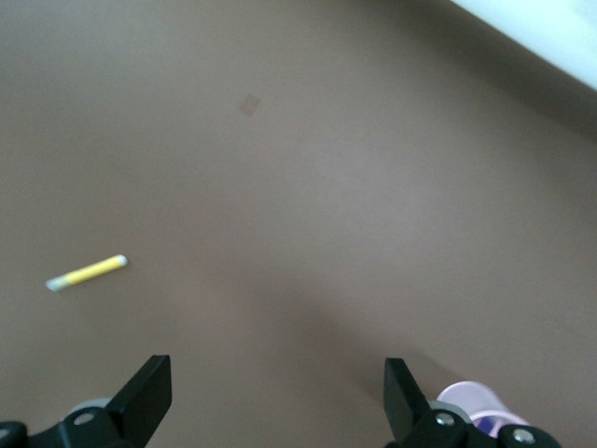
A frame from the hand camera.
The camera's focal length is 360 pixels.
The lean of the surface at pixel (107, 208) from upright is 90°.
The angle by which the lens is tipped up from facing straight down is 11°.
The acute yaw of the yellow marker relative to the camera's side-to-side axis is 18°.
